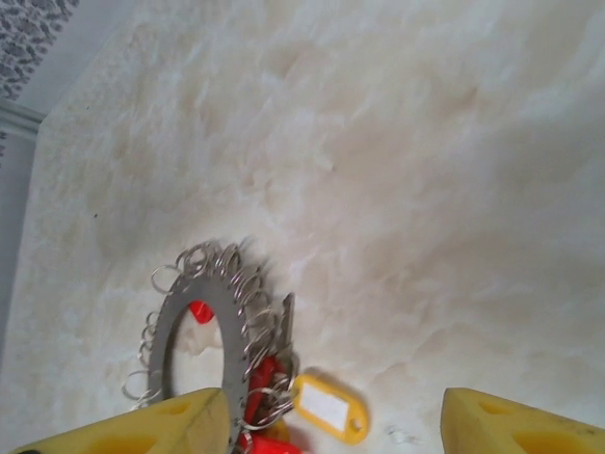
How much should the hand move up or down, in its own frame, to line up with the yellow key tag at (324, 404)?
Move 84 millimeters down.

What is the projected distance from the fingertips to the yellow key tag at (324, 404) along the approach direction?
82 millimeters or so.

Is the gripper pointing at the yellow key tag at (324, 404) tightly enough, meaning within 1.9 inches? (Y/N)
N

